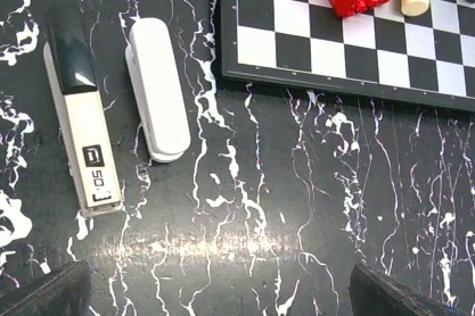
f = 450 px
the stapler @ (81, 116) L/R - left
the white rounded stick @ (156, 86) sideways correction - left by 2.0 inches
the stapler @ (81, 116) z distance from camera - 12.4 inches
